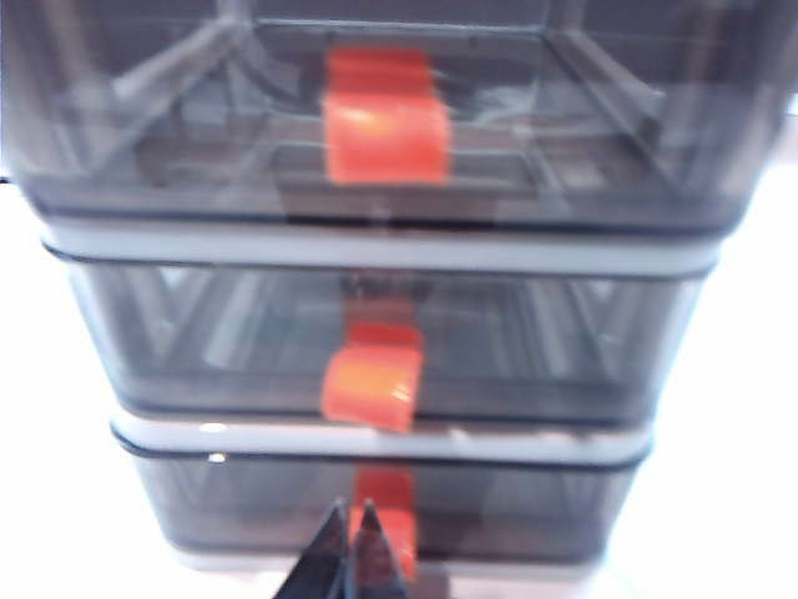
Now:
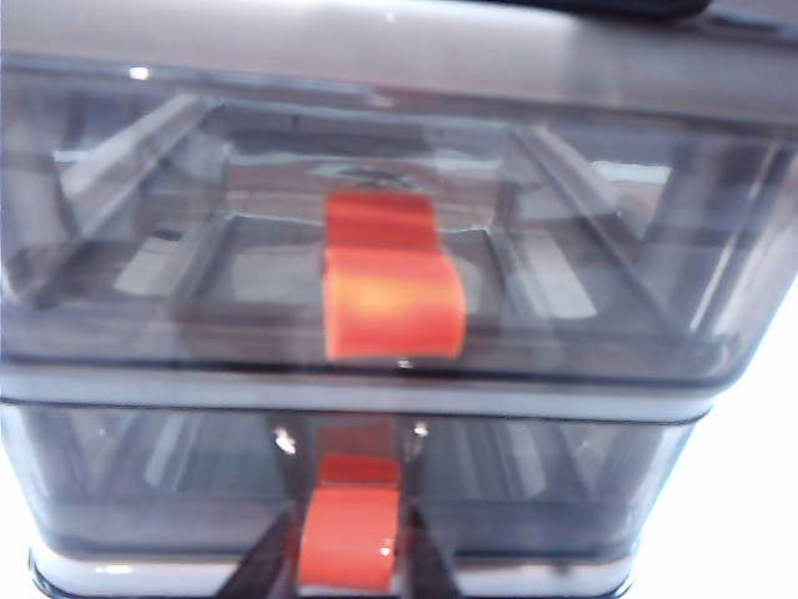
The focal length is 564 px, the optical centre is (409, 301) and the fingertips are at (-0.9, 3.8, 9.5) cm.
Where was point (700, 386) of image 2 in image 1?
[701, 234]
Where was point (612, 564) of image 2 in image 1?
[631, 435]
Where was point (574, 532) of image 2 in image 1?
[593, 403]
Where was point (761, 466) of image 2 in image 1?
out of view
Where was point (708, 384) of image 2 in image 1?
[710, 233]
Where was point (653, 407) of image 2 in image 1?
[657, 259]
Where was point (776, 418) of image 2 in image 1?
out of view
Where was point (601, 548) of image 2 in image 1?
[619, 417]
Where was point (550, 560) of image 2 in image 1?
[570, 430]
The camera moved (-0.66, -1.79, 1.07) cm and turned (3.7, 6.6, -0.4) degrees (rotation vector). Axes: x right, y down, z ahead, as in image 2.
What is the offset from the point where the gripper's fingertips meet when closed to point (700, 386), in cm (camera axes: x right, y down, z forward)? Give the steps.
Same point in image 1: (701, 234)
Lens distortion: small
Without the rotation = (701, 234) rotated by (-3.7, -6.6, 0.4) degrees = (622, 275)
Parallax in y = 275 - 386 = -111 px
Pixels from centre = 275 - 301 = -26 px
Depth = (focal length * move down - pixels from centre * move ahead) / parallax = (564 * (-1.79) - (-26) * 1.07) / (-111) = (-1009.56 - (-27.82)) / (-111) = -981.74 / (-111) = 8.8 cm
Right of the camera = (x - centre x) * depth / focal length = (700 - 409) * 8.8 / 564 = 4.5 cm
Down from the camera = (y - centre y) * depth / focal length = (386 - 301) * 8.8 / 564 = 1.3 cm
Offset = (right, down, depth) - fingertips = (4.5, 1.3, 8.8) - (-0.9, 3.8, 9.5) = (5.4, -2.5, -0.7) cm
Between the fingers? no
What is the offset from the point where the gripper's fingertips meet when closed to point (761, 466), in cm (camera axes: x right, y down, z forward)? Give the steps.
Same point in image 1: out of view, so can't triangulate
Estimated depth ≈ 22.8 cm
Right of the camera = (x - centre x) * depth / focal length = (761 - 409) * 22.8 / 564 = 14.2 cm
Down from the camera = (y - centre y) * depth / focal length = (466 - 301) * 22.8 / 564 = 6.7 cm
Offset = (right, down, depth) - fingertips = (14.2, 6.7, 22.8) - (-0.9, 3.8, 9.5) = (15.1, 2.9, 13.3) cm
Between the fingers? no
